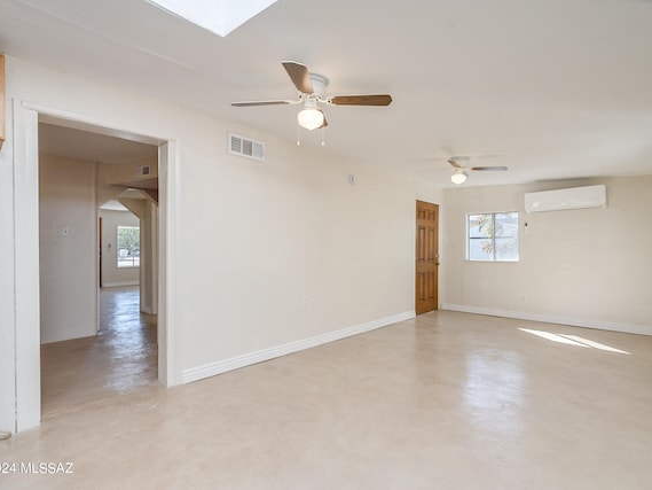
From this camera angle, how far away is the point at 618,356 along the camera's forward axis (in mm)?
4186

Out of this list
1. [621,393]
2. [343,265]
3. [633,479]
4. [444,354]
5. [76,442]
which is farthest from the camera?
[343,265]

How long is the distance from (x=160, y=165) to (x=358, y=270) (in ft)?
9.75

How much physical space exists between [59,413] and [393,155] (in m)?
4.31

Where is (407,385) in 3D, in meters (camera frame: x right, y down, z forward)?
(0.75, 1.29, 3.34)

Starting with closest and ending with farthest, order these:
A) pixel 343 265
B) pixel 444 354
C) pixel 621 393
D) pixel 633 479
pixel 633 479 → pixel 621 393 → pixel 444 354 → pixel 343 265

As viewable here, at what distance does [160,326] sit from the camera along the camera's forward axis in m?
3.40

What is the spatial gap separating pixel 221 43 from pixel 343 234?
3.19 metres

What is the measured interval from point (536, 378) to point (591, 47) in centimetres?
288

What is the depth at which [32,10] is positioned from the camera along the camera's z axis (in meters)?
2.00

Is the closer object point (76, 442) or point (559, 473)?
point (559, 473)

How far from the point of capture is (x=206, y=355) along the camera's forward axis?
357 centimetres

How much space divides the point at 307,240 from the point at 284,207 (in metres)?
0.54

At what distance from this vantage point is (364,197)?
17.9 feet

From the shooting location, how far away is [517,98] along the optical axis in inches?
112

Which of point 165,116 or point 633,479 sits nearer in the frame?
point 633,479

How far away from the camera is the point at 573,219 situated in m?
5.92

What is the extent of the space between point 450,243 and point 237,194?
5013 mm

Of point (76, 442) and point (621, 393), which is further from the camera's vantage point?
point (621, 393)

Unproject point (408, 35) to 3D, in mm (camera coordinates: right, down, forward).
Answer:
(467, -1182, 2040)

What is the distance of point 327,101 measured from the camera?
2600 millimetres

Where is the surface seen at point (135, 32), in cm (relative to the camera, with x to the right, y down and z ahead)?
(-109, -122, 214)

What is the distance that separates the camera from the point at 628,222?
5.45 metres
